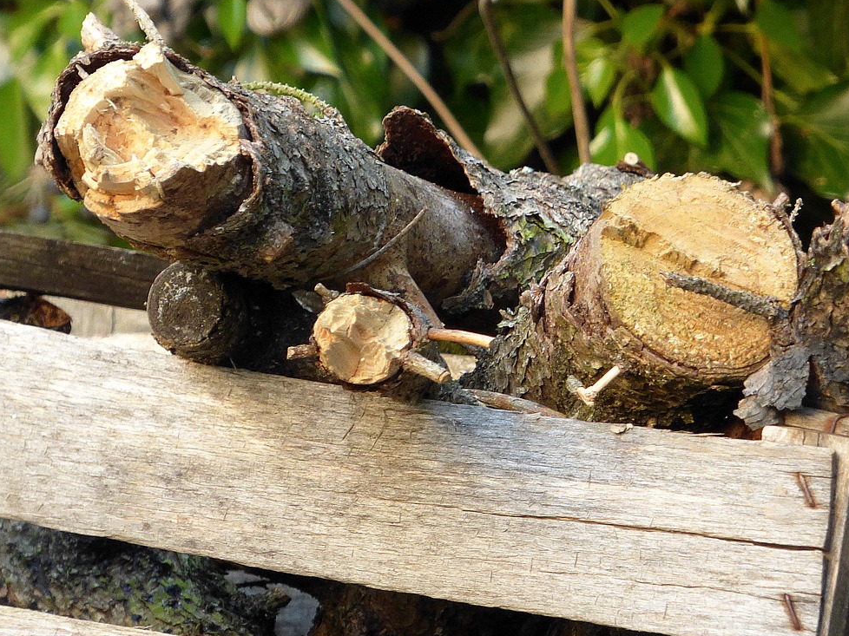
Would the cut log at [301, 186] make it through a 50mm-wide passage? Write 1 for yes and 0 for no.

0

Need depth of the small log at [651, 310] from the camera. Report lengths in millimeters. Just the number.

720

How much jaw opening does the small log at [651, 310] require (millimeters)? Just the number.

98

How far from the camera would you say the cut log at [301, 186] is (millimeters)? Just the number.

699

